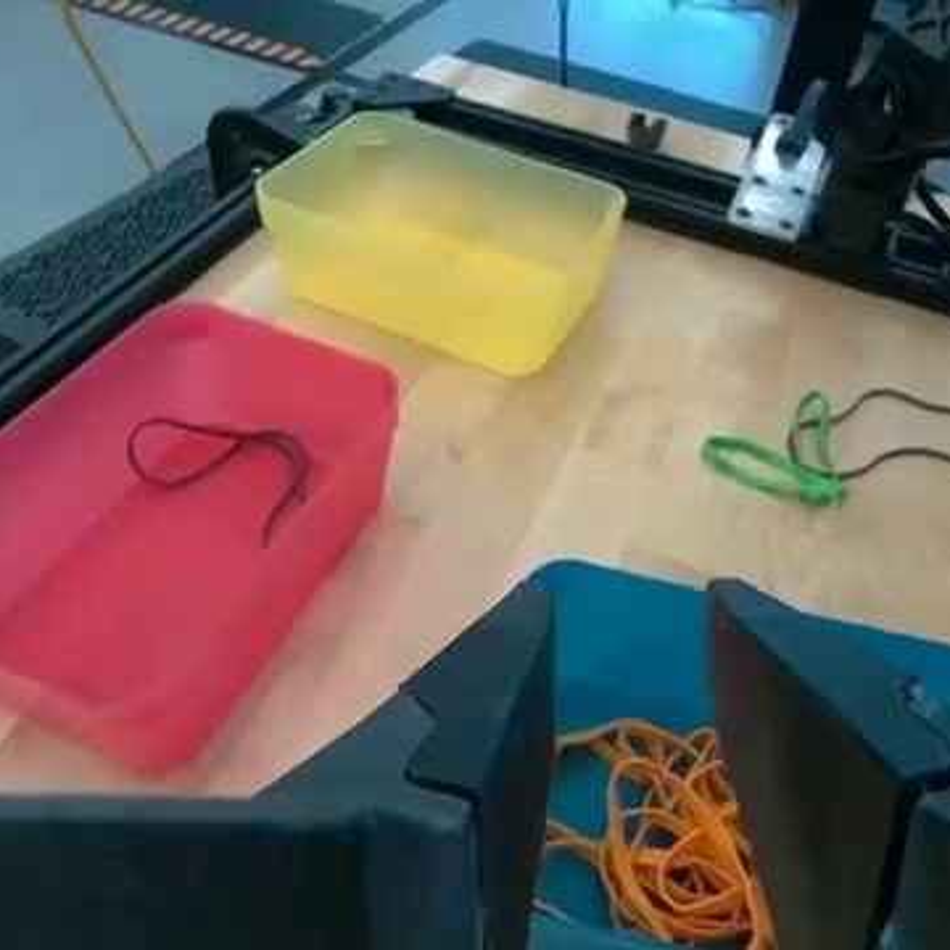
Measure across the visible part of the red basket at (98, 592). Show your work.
Physical size ≈ 13.6 cm
Edges: (24, 414), (294, 616)
Size in the image = √((294 - 24)² + (616 - 414)²) = 337 px
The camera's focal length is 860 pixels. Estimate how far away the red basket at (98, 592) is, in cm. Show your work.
Distance from the camera = focal length · physical size / size in the image = 860 · 13.6 / 337 = 34.7 cm
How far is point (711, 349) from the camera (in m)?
0.525
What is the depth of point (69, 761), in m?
0.314
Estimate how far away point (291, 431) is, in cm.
42.7
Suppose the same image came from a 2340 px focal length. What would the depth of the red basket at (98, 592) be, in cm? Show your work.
Distance from the camera = focal length · physical size / size in the image = 2340 · 13.6 / 337 = 94.4 cm
